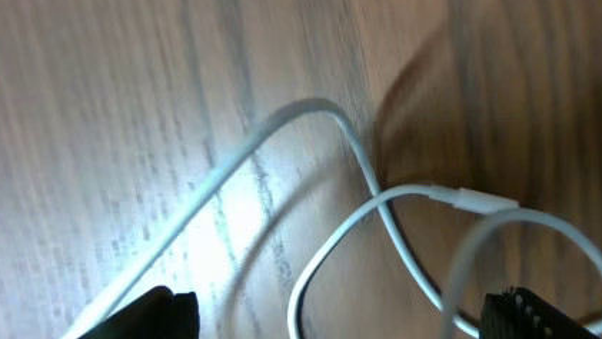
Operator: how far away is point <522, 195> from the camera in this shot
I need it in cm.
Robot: Depth: 14 cm.
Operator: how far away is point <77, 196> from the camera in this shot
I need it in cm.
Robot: Depth: 17 cm.
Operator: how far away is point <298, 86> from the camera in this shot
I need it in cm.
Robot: Depth: 15 cm.
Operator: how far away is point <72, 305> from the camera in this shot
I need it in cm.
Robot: Depth: 18 cm.
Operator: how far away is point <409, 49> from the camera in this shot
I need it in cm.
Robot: Depth: 14 cm.
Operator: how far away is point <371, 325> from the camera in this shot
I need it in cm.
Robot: Depth: 15 cm.
